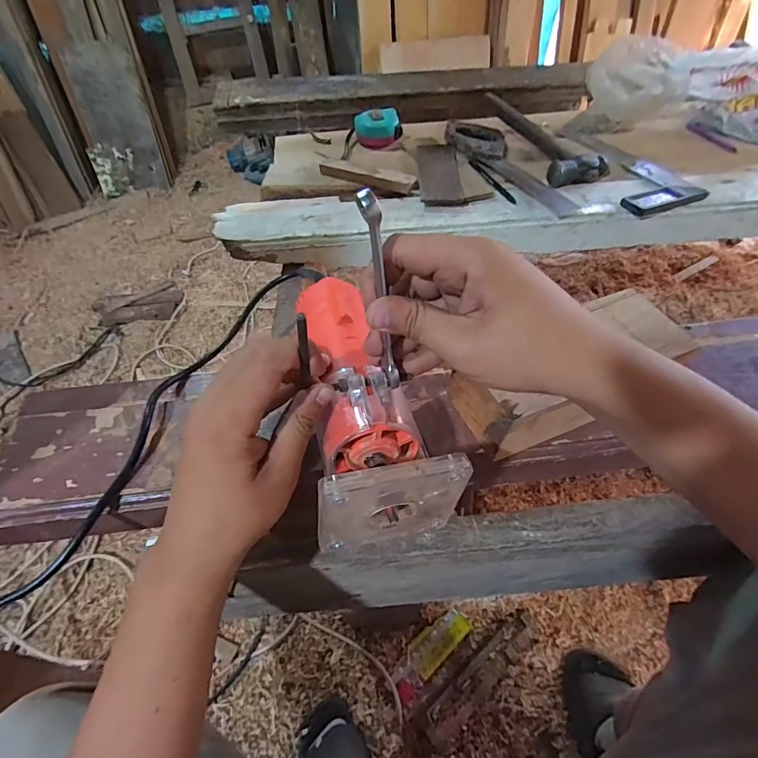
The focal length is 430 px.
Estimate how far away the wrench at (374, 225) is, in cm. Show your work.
Opposite edges: (366, 187), (397, 387)
Physical size across the line of sight ~ 11.6 cm
Apparent size = sqrt((397 - 366)**2 + (387 - 187)**2) = 202 px
Distance = focal length * physical size / apparent size = 430 * 11.6 / 202 = 24.7 cm
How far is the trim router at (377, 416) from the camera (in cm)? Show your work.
Opposite edges: (337, 278), (362, 547)
Physical size across the line of sight ~ 19.7 cm
Apparent size = sqrt((362 - 337)**2 + (547 - 278)**2) = 270 px
Distance = focal length * physical size / apparent size = 430 * 19.7 / 270 = 31.4 cm
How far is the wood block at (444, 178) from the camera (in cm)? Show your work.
Opposite edges: (436, 143), (445, 206)
Physical size across the line of sight ~ 9.7 cm
Apparent size = sqrt((445 - 436)**2 + (206 - 143)**2) = 64 px
Distance = focal length * physical size / apparent size = 430 * 9.7 / 64 = 65.2 cm
